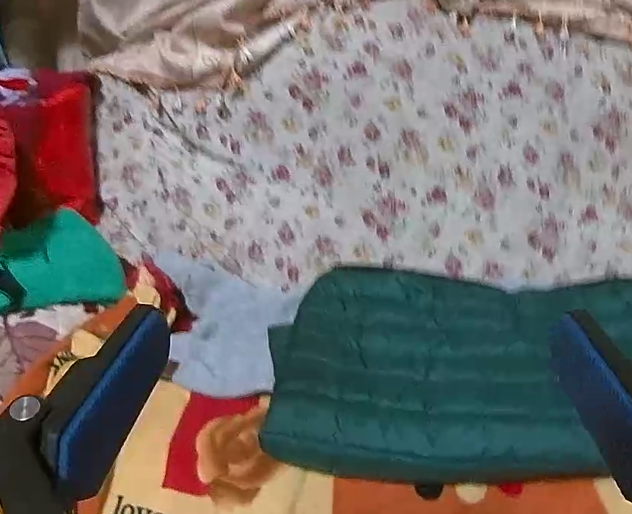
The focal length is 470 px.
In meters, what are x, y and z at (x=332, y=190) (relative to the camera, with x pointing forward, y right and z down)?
(0.730, 0.025, -0.105)

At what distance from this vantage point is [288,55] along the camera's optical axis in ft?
2.38

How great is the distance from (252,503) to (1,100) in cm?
68.6

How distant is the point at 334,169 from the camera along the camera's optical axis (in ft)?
2.40

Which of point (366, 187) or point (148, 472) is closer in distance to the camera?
point (148, 472)

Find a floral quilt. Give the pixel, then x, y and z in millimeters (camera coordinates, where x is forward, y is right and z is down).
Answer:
[441, 145], at (687, 194, -170)

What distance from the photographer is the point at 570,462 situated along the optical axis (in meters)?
0.34

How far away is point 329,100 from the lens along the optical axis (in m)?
0.72

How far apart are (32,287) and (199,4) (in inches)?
21.33

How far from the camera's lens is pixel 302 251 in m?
0.71

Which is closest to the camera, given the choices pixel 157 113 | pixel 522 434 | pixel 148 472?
pixel 522 434

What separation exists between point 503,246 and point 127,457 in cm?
57.5

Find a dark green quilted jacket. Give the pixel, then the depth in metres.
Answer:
(441, 373), 0.423 metres

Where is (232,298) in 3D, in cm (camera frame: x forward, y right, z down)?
(65.7, -11.9, 6.0)

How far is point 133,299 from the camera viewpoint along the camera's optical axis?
0.61 m

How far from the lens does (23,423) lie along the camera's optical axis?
7.2 centimetres

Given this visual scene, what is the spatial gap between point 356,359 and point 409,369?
0.05m

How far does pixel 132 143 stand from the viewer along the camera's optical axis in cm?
79.4

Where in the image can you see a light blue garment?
(223, 333)

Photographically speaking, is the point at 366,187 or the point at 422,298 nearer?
the point at 422,298
